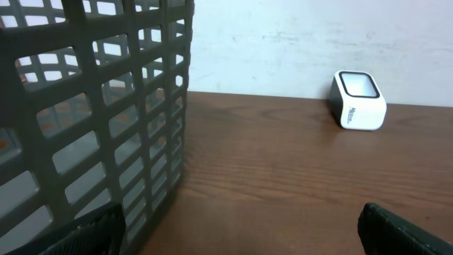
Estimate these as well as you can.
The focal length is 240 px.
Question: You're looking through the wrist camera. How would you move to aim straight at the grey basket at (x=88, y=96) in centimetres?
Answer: 7.6 left, 3.4 up

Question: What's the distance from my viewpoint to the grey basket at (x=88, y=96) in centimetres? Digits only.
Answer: 12.2

